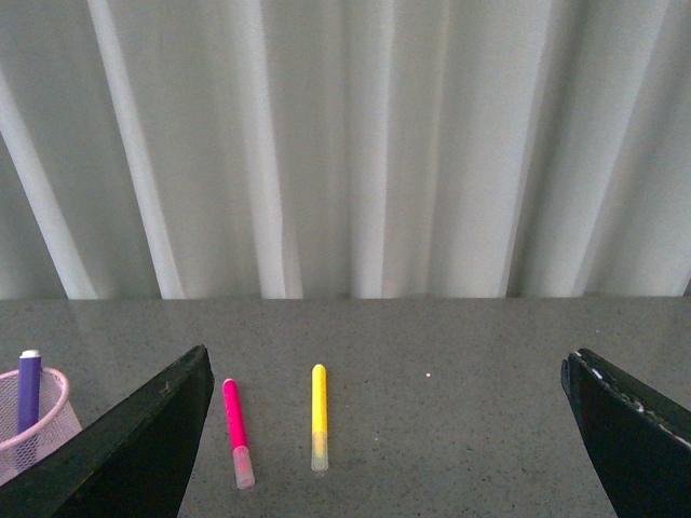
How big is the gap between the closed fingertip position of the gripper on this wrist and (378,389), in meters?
0.405

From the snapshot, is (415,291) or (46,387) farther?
(415,291)

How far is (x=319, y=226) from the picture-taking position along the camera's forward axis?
2.112 ft

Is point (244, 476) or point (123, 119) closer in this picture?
point (244, 476)

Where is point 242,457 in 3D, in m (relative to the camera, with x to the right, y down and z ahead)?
(-0.097, 0.181, 0.401)

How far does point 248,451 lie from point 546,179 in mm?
526

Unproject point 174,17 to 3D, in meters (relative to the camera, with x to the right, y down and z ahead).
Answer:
(-0.198, -0.285, 0.492)

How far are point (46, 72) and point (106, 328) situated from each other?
1.084ft

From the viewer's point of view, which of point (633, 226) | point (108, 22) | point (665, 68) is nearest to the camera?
point (108, 22)

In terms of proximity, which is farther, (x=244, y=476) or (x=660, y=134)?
(x=660, y=134)

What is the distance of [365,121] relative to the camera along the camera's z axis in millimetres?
545

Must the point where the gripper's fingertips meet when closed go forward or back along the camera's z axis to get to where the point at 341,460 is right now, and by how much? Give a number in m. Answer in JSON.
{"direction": "forward", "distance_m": 0.305}

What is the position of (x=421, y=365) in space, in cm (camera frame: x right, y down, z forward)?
(9.2, 12.2, 52.1)

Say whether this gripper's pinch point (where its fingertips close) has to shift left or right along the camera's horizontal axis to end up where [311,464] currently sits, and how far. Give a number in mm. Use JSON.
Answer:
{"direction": "left", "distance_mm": 40}

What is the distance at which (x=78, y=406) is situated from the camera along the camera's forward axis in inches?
18.47

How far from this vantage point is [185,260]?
62.6 cm

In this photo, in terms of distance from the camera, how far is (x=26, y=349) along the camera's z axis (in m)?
0.556

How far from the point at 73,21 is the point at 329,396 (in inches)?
20.79

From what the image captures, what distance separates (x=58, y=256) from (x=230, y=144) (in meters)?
0.295

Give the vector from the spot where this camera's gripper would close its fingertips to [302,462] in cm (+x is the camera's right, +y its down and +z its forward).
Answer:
(-4.9, 16.5, 30.4)

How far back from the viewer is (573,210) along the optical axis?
0.608m

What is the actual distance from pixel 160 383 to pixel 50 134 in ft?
1.940

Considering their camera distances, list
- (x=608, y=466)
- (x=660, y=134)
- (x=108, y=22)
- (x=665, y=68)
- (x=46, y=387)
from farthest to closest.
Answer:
(x=660, y=134), (x=665, y=68), (x=108, y=22), (x=46, y=387), (x=608, y=466)

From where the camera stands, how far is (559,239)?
0.637 metres

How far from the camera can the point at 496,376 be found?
1.651 ft

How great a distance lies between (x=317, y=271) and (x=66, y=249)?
14.16 inches

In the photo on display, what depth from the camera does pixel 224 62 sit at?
0.536m
